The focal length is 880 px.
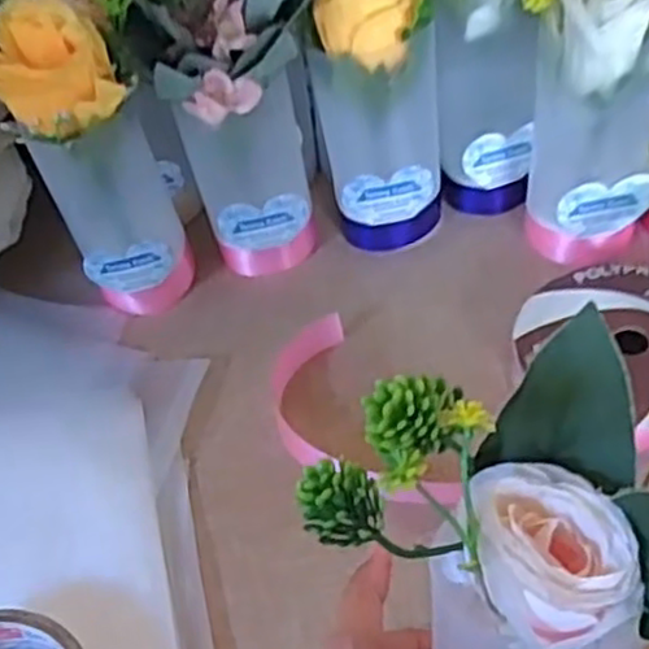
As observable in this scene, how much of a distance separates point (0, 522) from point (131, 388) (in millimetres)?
92

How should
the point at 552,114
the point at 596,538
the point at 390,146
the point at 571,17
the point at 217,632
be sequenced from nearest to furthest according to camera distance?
1. the point at 596,538
2. the point at 217,632
3. the point at 571,17
4. the point at 552,114
5. the point at 390,146

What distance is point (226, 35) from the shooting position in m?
0.398

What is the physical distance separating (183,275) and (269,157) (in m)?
0.076

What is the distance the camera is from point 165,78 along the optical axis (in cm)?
38.6

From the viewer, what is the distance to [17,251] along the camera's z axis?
474mm

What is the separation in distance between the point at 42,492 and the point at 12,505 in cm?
1.4

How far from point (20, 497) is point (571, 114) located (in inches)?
11.81

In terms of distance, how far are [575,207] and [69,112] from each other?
0.232m

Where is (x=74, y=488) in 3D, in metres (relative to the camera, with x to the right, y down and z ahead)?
(-0.113, 0.074, 0.381)

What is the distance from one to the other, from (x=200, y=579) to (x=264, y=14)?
0.805 feet

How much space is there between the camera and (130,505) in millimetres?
374

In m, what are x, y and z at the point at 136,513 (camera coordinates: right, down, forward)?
(-0.082, 0.082, 0.371)

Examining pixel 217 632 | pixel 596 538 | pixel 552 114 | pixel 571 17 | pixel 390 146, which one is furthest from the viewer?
pixel 390 146

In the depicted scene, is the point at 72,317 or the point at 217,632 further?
the point at 72,317

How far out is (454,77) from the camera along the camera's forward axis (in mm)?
454

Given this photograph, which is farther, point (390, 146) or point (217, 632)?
point (390, 146)

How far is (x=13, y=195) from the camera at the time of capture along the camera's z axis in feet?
1.509

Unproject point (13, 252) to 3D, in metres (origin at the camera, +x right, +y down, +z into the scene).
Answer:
(-0.169, -0.038, 0.473)

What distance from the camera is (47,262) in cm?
47.8

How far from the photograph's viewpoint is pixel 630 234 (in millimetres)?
464

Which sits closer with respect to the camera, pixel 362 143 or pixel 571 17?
pixel 571 17

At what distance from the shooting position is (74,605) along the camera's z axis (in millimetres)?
333
